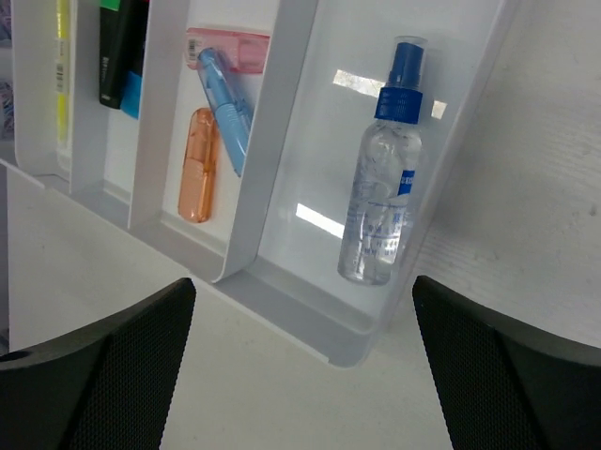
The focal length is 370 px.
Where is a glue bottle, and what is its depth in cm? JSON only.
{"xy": [380, 220], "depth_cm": 20.2}
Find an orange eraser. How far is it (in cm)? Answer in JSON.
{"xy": [199, 164], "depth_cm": 27.2}
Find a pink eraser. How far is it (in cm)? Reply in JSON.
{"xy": [230, 49], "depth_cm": 23.7}
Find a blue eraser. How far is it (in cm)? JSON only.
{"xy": [226, 112], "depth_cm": 24.1}
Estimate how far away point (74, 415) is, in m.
0.071
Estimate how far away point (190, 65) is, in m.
0.258
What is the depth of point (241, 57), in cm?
23.8
